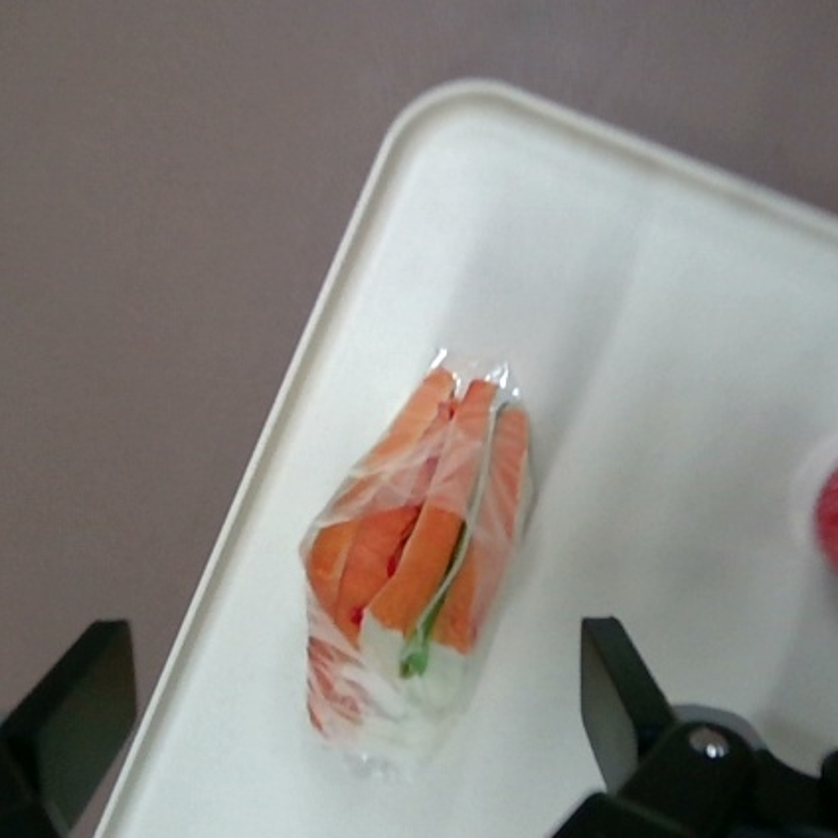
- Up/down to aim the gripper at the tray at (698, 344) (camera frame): Up
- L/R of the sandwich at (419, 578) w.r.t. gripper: Right
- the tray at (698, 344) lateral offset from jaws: Right: 10.8 cm
